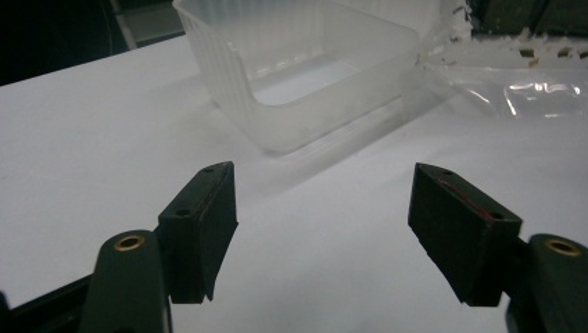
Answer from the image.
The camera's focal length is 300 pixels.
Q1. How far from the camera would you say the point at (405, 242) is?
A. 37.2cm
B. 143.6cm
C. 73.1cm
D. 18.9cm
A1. D

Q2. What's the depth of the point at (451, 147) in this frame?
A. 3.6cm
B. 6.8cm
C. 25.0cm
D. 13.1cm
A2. C

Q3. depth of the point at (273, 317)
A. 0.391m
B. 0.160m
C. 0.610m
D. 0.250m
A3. B

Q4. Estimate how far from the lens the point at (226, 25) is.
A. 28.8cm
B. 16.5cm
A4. A

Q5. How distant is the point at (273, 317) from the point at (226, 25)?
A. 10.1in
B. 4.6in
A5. A

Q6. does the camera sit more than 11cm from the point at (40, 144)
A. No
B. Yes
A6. B

